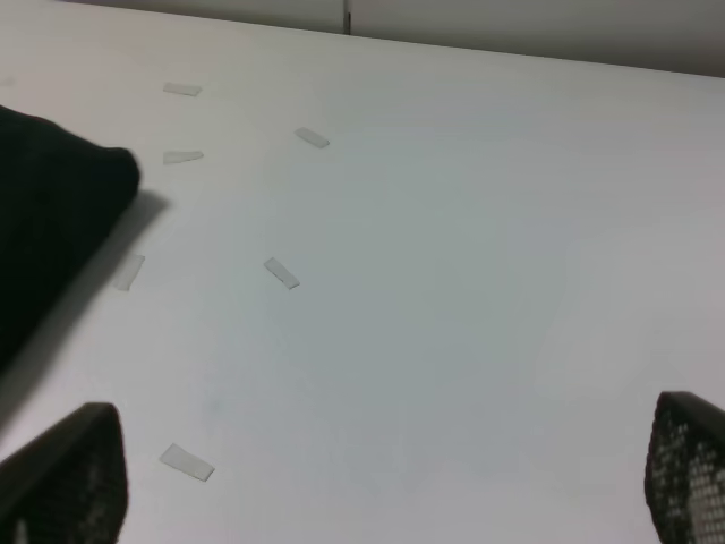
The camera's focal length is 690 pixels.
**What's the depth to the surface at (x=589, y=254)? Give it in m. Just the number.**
0.501

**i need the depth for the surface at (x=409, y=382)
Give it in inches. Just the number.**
16.7

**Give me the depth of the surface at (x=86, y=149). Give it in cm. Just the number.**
46.2

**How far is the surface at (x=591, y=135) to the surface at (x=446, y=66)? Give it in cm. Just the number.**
15.4

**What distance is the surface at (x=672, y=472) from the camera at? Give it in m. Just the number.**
0.106

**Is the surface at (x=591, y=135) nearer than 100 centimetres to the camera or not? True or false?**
True

